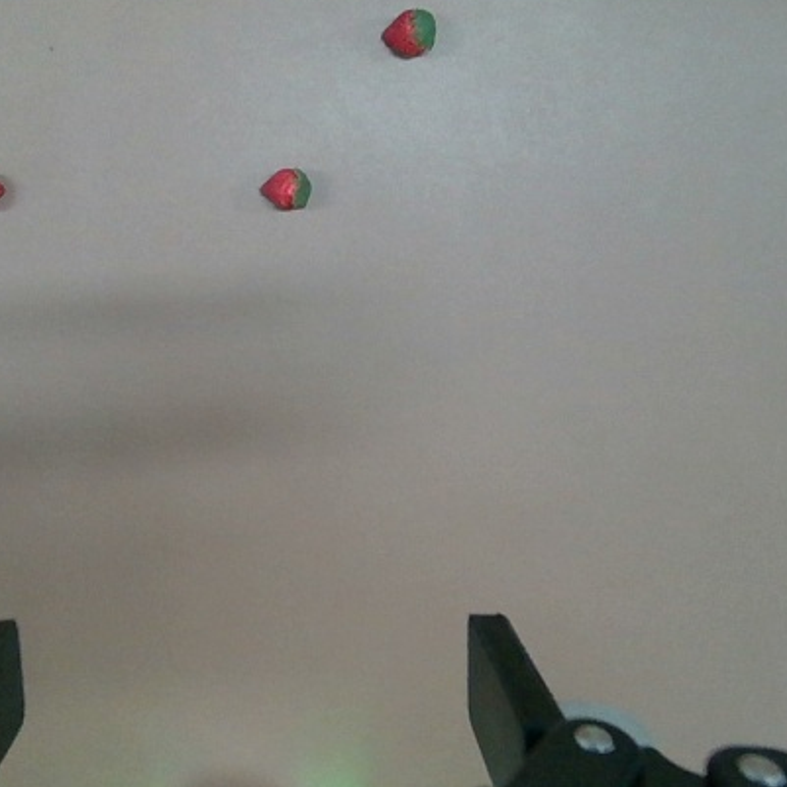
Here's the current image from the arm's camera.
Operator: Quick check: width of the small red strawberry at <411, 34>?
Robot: approximately 3.6 cm
